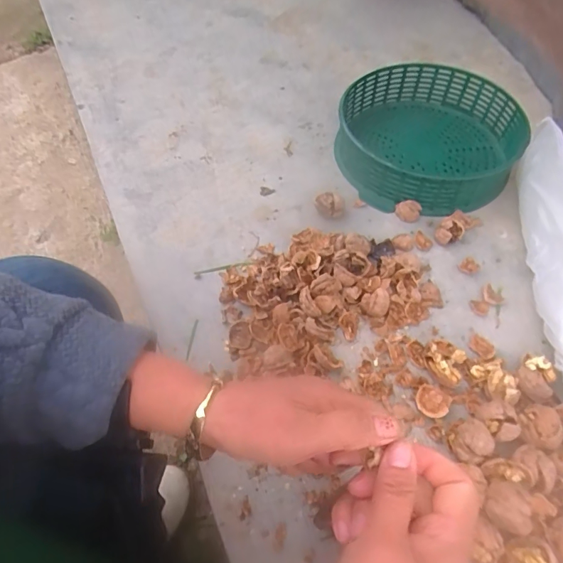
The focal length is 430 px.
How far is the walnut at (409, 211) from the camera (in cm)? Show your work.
Edges: (394, 211), (421, 211)
Physical size ≈ 3.3 cm
Size in the image = 421 − 394 = 27 px
Depth = focal length × physical size / size in the image = 430 × 3.3 / 27 = 52.6 cm
